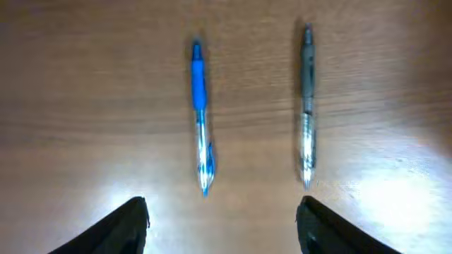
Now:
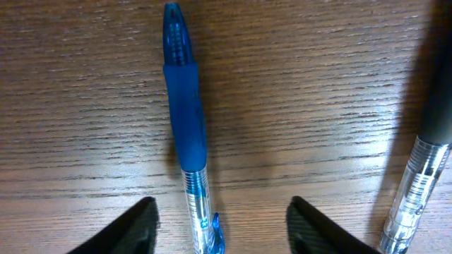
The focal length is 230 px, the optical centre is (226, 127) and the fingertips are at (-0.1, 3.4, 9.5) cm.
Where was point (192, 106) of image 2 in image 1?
[200, 78]
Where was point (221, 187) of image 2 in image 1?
[214, 127]
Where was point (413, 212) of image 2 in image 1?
[308, 138]
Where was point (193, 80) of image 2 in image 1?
[201, 66]
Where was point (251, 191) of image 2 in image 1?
[229, 130]
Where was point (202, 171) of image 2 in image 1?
[204, 111]
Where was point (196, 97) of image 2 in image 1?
[203, 73]
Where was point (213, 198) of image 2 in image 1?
[209, 133]
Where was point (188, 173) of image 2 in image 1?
[197, 111]
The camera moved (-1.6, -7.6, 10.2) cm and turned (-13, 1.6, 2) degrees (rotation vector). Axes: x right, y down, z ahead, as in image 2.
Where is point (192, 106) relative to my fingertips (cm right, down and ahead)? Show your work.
Same point in image 1: (200, 78)
Lens distortion: small
Without the rotation = (200, 78) rotated by (13, -1.6, -2) degrees = (188, 20)
Shift in y = 20 − 106 = -86 px
Pixels from centre = 20 − 127 = -107 px
Depth = (focal length × move down − pixels from centre × move ahead) / shift = (230 × (-7.6) − (-107) × 10.2) / (-86) = (-1748 − (-1091.4)) / (-86) = -656.6 / (-86) = 7.6 cm
Right of the camera = (x − centre x) × depth / focal length = (192 − 226) × 7.6 / 230 = -1.1 cm
Down from the camera = (y − centre y) × depth / focal length = (106 − 127) × 7.6 / 230 = -0.7 cm
From the fingertips = (right, down, depth) − fingertips = (-1.1, -0.7, 7.6) − (-0.1, 3.4, 9.5) = (-1.0, -4.1, -1.9) cm
Would closing now pinch that exact spot? no
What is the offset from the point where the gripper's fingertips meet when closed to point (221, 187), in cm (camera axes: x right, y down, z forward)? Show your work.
Same point in image 1: (214, 127)
Lens distortion: small
Without the rotation = (214, 127) rotated by (13, -1.6, -2) degrees = (206, 74)
Shift in y = 74 − 187 = -113 px
Pixels from centre = 74 − 127 = -53 px
Depth = (focal length × move down − pixels from centre × move ahead) / shift = (230 × (-7.6) − (-53) × 10.2) / (-113) = (-1748 − (-540.6)) / (-113) = -1207.4 / (-113) = 10.7 cm
Right of the camera = (x − centre x) × depth / focal length = (221 − 226) × 10.7 / 230 = -0.2 cm
Down from the camera = (y − centre y) × depth / focal length = (187 − 127) × 10.7 / 230 = 2.8 cm
From the fingertips = (right, down, depth) − fingertips = (-0.2, 2.8, 10.7) − (-0.1, 3.4, 9.5) = (-0.1, -0.6, 1.2) cm
Would closing now pinch that exact spot? maybe
